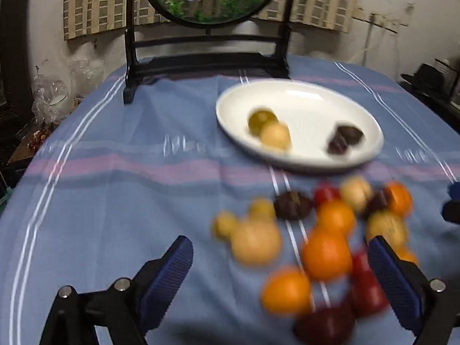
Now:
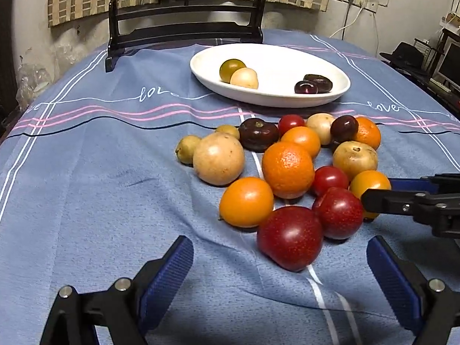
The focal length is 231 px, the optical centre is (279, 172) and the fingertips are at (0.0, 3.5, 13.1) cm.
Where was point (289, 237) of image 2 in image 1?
[326, 333]
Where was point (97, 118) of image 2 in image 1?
[119, 174]
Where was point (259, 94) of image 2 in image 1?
[292, 157]
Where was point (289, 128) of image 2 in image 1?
[324, 202]
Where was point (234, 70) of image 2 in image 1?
[265, 122]
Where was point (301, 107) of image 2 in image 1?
[334, 169]
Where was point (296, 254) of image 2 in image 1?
out of view
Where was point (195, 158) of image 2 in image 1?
[234, 245]
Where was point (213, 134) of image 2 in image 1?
[249, 215]
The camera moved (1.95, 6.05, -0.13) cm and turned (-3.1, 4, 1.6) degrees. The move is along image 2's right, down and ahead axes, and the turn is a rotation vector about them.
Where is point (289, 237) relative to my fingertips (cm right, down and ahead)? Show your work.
Match in image 1: (326, 333)
Lens distortion: too large to triangulate
Depth ~ 12.9 cm
Right of the camera = (x - centre x) * depth / focal length = (289 - 279) * 12.9 / 231 = 0.6 cm
Down from the camera = (y - centre y) * depth / focal length = (237 - 172) * 12.9 / 231 = 3.6 cm
From the fingertips = (right, down, depth) - fingertips = (0.6, 3.6, 12.9) - (0.0, 3.5, 13.1) = (0.6, 0.1, -0.2) cm
Between the fingers? yes
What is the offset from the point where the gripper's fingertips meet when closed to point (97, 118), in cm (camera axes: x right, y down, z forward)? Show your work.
Match in image 1: (119, 174)
Lens distortion: too large to triangulate
Depth ~ 20.8 cm
Right of the camera ~ -21.8 cm
Down from the camera ~ -6.5 cm
From the fingertips = (right, down, depth) - fingertips = (-21.8, -6.5, 20.8) - (0.0, 3.5, 13.1) = (-21.8, -10.0, 7.7) cm
Between the fingers? no
